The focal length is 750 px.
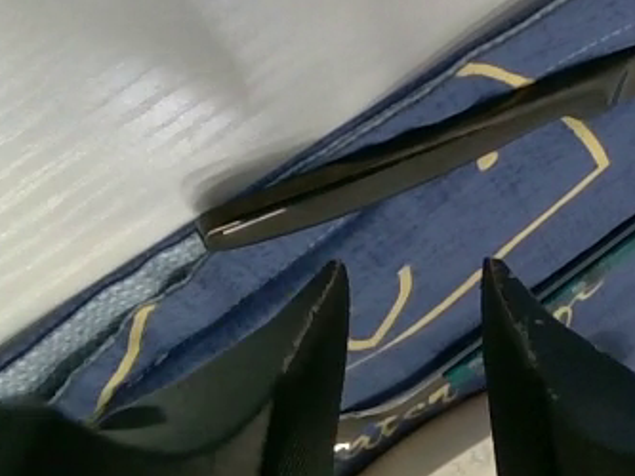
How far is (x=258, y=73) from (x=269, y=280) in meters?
0.062

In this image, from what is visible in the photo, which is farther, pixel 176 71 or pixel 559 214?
pixel 559 214

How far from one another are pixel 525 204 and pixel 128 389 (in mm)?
118

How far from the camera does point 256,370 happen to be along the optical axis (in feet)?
0.302

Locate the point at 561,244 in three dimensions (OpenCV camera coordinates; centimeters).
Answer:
(8.2, 0.2, 24.4)

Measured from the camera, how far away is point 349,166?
6.68 inches

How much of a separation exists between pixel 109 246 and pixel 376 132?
62 mm

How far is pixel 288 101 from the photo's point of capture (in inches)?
6.00

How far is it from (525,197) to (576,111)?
33 millimetres

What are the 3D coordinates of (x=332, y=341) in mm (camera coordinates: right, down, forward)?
(3, 16, 118)

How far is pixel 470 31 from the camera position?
0.156 metres

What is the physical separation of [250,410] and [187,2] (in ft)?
0.251

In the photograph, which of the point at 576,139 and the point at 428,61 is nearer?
the point at 428,61

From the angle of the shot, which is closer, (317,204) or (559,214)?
(317,204)

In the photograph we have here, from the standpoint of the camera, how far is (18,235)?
152 mm

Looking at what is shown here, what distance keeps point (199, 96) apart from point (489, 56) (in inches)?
2.48

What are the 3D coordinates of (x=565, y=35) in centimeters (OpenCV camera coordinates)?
(5.7, -4.7, 16.3)

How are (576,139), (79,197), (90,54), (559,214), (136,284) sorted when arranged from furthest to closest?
1. (559,214)
2. (576,139)
3. (136,284)
4. (79,197)
5. (90,54)

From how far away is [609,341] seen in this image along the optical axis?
334 millimetres

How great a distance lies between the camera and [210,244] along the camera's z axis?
16.7 cm

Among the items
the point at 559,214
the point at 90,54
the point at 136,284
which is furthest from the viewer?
the point at 559,214

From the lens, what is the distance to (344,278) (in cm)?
14.1

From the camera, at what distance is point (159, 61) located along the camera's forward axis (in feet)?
0.438
